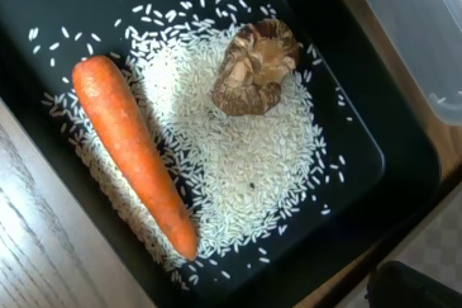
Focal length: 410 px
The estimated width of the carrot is 23 mm.
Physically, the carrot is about 132 mm in length.
